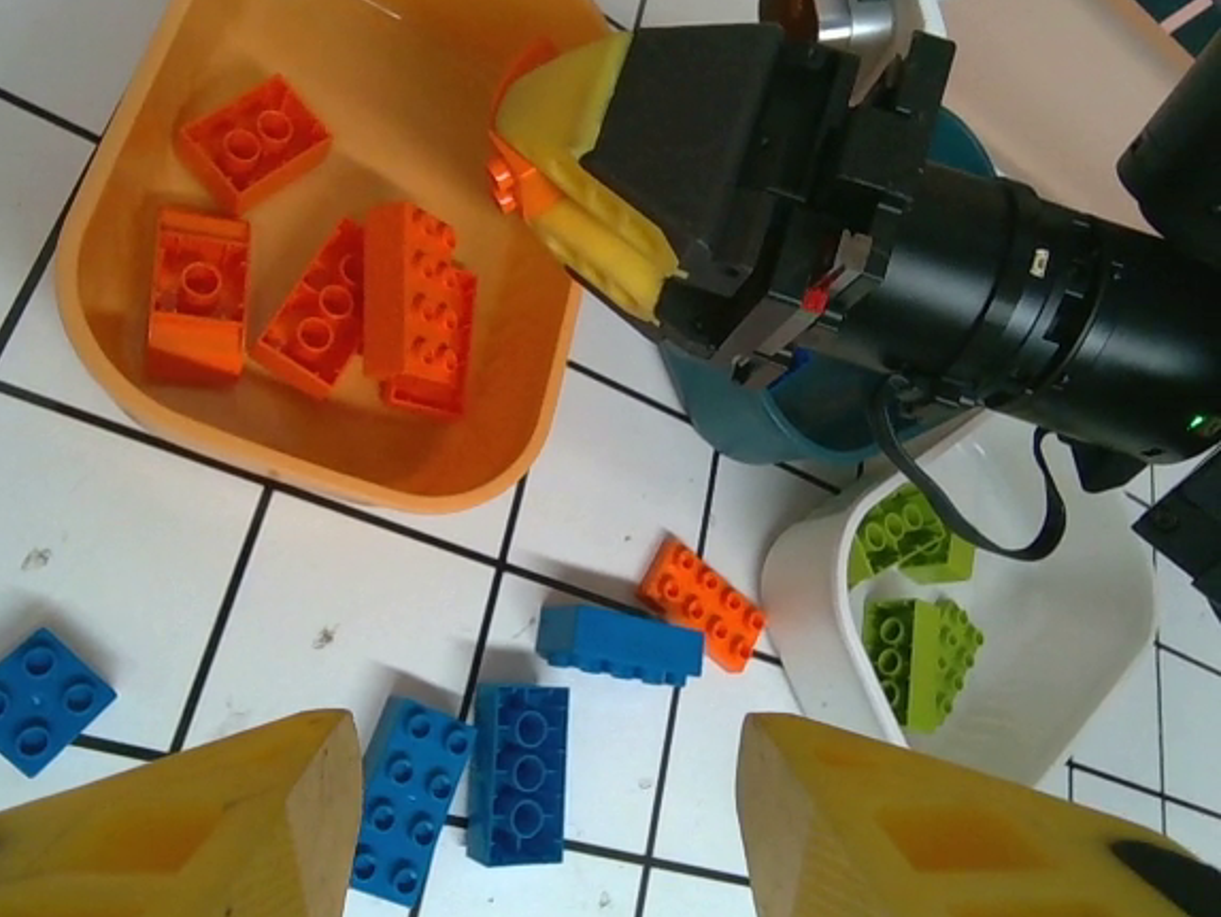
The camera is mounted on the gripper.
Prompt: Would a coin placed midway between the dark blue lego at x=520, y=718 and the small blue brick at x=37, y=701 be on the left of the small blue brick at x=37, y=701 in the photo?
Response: no

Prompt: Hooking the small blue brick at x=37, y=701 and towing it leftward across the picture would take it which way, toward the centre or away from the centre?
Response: away from the centre

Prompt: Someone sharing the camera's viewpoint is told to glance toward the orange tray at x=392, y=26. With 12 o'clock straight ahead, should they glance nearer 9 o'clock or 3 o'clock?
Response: 9 o'clock

